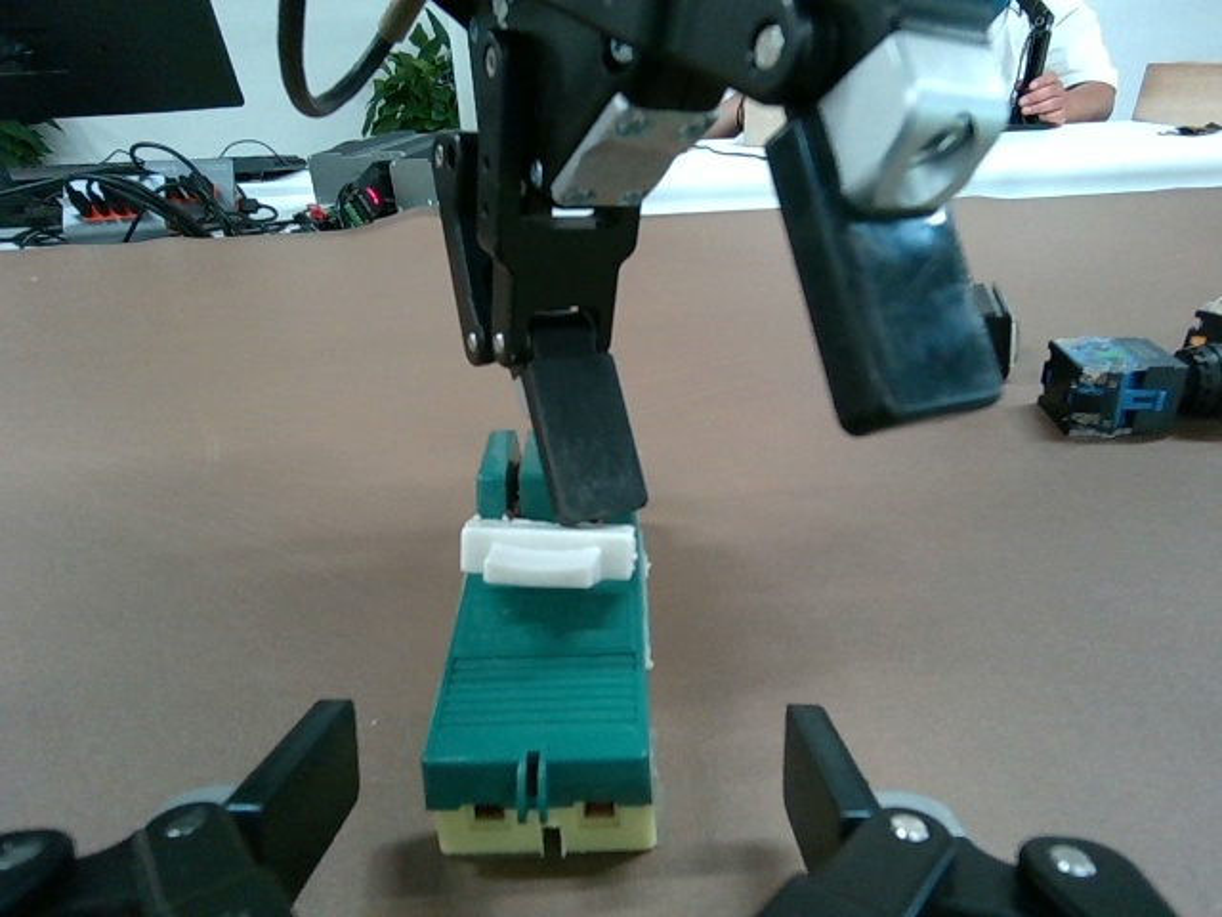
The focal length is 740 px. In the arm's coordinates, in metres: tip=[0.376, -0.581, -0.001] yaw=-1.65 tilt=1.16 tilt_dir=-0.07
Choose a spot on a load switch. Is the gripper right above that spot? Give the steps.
Load switch: pixel (545, 669)
Spot straight below the gripper: (570, 746)
Offset right in the picture ≈ -0.004 m
Offset up in the picture ≈ 0.001 m
Picture right, in the arm's axes = (cos(yaw), sin(yaw)) = (cos(-1.65), sin(-1.65)) = (-0.079, -0.997)
Picture up, in the arm's axes = (-sin(yaw), cos(yaw)) = (0.997, -0.079)
Move = offset right × picture right + offset up × picture up = -0.004 × (-0.079, -0.997) + 0.001 × (0.997, -0.079) = (0.001, 0.004) m
Goal = tip + move = (0.376, -0.581) + (0.001, 0.004) = (0.377, -0.577) m
Distance to move = √(0.001² + 0.004²) = 0.004 m
Lined up (within 0.02 m)? 0.004 < 0.02, so yes
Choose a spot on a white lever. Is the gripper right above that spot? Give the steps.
White lever: pixel (550, 551)
Spot straight below the gripper: (570, 746)
Offset right in the picture ≈ -0.004 m
Offset up in the picture ≈ 0.024 m
Picture right, in the arm's axes = (cos(yaw), sin(yaw)) = (cos(-1.65), sin(-1.65)) = (-0.079, -0.997)
Picture up, in the arm's axes = (-sin(yaw), cos(yaw)) = (0.997, -0.079)
Move = offset right × picture right + offset up × picture up = -0.004 × (-0.079, -0.997) + 0.024 × (0.997, -0.079) = (0.024, 0.002) m
Goal = tip + move = (0.376, -0.581) + (0.024, 0.002) = (0.400, -0.579) m
Distance to move = √(0.024² + 0.002²) = 0.024 m
Lined up (within 0.02 m)? 0.024 ≥ 0.02, so no
